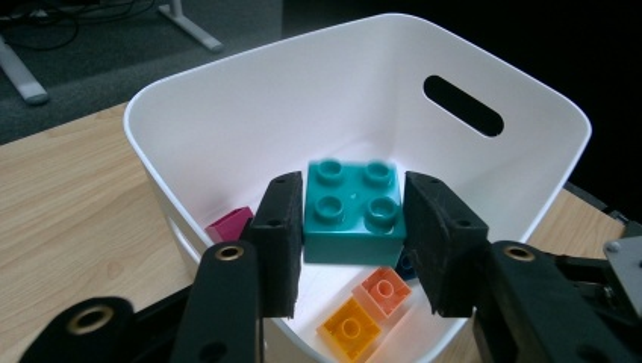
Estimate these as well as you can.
The teal four-stud brick at pixel <352, 207> or the pink brick at pixel <230, 223>: which one is nearer the camera? the teal four-stud brick
is the spot at <91, 232> nearer to camera compared to the spot at <424, 192>
Return a boolean. false
Which of the spot at <221, 40> or the spot at <554, 162> is the shorter distance from the camera? the spot at <554, 162>
need distance the spot at <554, 162> to the teal four-stud brick at pixel <352, 207>
(in centimeters) roughly 21 centimetres
Give me the range from the camera to the spot at <294, 18>. (in centimeters) roughly 120 centimetres
Estimate how far from the lens the spot at <302, 103> is. (in centimeters) roughly 27 centimetres
Report the point-to-point distance between the spot at <302, 103> and the spot at <91, 232>. (in centimeters) roughly 20 centimetres
